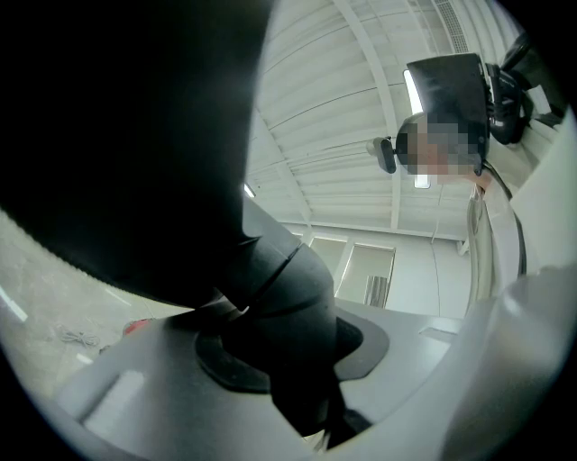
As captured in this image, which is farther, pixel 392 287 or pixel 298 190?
pixel 298 190

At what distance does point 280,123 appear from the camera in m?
1.598

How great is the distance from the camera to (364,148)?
1331mm

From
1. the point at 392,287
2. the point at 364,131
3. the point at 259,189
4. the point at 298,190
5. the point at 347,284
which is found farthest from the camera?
the point at 259,189

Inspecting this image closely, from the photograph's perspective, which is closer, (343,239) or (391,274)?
(391,274)

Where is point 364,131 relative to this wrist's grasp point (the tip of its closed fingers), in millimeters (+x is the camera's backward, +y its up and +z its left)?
(-1071, 1133, -845)

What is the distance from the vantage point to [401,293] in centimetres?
142.4

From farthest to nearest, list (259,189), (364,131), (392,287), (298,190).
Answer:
(259,189), (298,190), (392,287), (364,131)

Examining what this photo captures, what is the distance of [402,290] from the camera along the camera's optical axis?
1.437 meters

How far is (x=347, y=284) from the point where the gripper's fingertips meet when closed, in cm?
224.7

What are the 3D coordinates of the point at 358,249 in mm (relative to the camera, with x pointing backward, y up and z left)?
(-2221, -372, -1259)

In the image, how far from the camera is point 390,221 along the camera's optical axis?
1.879 m

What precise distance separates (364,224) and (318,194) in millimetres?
944

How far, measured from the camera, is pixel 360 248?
7.286 ft

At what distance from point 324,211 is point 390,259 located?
57.76 inches

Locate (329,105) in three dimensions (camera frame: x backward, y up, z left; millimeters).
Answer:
(-1148, 1354, -466)

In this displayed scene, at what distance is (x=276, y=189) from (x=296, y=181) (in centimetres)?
59.3

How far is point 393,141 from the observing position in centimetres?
97.8

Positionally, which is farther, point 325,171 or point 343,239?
point 343,239

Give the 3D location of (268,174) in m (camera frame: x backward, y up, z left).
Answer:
(-2.538, 1.074, 0.368)

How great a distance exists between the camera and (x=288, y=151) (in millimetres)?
1917

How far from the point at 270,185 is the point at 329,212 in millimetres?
1322

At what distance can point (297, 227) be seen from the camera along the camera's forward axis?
10.485 feet

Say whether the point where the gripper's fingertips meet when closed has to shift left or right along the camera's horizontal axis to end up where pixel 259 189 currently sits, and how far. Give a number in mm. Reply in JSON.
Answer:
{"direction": "left", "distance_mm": 664}

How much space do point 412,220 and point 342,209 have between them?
1152 millimetres

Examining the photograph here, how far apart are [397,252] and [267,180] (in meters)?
2.705

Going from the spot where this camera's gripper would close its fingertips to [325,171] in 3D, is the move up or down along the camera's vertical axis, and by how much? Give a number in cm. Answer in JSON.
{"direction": "up", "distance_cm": 90.5}
